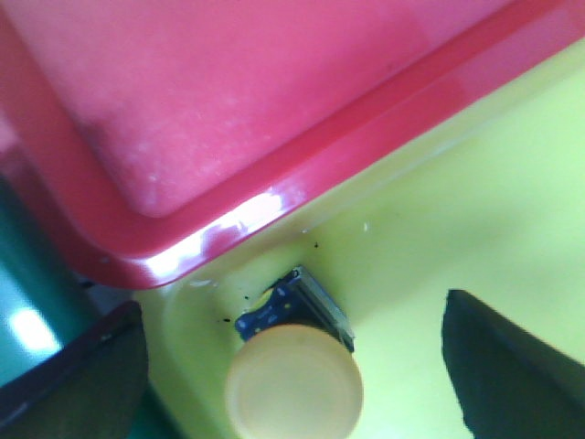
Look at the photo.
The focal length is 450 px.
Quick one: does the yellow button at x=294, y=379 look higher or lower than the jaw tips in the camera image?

Lower.

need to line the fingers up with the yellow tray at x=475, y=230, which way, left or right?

Right.

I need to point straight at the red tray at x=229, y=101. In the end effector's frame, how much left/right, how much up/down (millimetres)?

Left by 26mm, up by 48mm.

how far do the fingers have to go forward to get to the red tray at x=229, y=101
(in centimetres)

9.0cm.

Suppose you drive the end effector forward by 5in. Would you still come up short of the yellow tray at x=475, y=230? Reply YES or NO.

NO.

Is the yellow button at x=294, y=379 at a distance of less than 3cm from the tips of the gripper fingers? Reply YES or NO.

YES.

